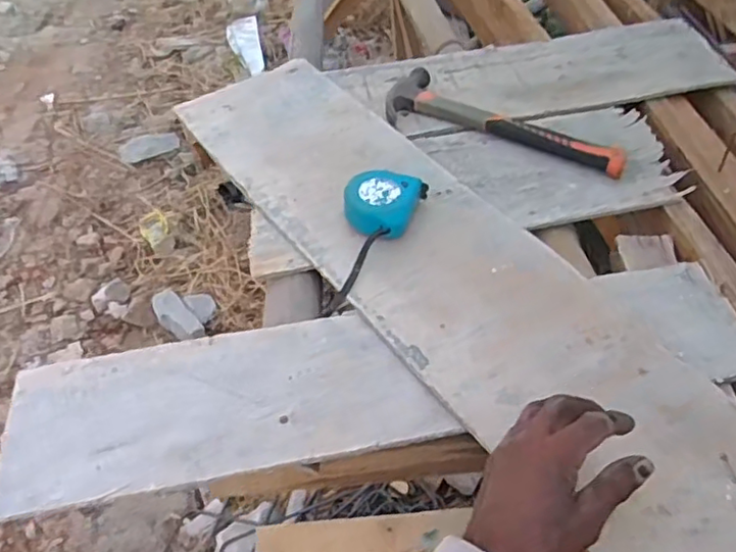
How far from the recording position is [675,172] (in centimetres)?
74.7

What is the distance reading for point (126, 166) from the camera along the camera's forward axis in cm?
257.1

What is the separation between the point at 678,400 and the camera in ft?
1.818

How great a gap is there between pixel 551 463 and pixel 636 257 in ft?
1.271

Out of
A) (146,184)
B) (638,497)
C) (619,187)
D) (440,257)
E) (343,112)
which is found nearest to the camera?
(638,497)

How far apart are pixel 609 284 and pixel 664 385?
125 millimetres

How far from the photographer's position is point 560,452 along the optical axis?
0.414 m

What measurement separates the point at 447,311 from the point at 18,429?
0.394m

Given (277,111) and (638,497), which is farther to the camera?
(277,111)

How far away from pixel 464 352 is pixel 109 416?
0.320 meters

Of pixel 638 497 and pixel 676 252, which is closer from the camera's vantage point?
pixel 638 497

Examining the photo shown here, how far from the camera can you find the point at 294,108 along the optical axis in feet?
2.913

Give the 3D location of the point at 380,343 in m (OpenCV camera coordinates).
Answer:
(0.012, 0.064, 0.617)

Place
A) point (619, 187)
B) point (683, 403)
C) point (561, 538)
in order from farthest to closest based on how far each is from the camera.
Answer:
point (619, 187)
point (683, 403)
point (561, 538)

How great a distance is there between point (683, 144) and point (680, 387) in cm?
39.0

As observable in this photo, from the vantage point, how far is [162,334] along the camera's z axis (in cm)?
201.1

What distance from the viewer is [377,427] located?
0.564m

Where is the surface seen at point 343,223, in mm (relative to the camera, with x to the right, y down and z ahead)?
(-27, -58, 723)

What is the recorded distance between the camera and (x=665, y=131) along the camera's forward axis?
0.822 m

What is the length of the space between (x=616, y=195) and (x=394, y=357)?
0.348 meters

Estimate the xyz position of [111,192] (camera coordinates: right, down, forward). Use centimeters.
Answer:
(-94.6, -31.0, 245.2)

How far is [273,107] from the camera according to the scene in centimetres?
89.3

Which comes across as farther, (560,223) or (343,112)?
(343,112)
